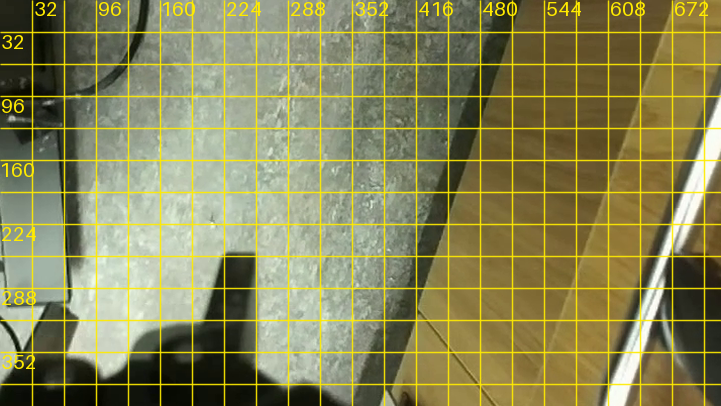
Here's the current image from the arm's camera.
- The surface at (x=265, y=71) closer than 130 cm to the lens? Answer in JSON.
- {"answer": true}
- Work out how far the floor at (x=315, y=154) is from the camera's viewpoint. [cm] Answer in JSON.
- {"answer_cm": 92.1}
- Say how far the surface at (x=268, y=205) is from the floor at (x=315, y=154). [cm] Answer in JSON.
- {"answer_cm": 8.7}
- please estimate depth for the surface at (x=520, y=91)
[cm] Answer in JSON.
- {"answer_cm": 78.5}
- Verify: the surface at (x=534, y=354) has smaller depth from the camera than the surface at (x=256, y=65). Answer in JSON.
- {"answer": true}
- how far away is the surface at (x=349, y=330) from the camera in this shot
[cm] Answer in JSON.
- {"answer_cm": 97.5}
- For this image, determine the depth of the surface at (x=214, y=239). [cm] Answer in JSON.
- {"answer_cm": 91.4}
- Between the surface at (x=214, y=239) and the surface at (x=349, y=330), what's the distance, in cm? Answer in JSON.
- {"answer_cm": 21.5}
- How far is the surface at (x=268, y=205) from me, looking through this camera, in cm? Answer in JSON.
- {"answer_cm": 92.0}
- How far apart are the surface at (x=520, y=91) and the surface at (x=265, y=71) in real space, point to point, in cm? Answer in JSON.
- {"answer_cm": 30.3}
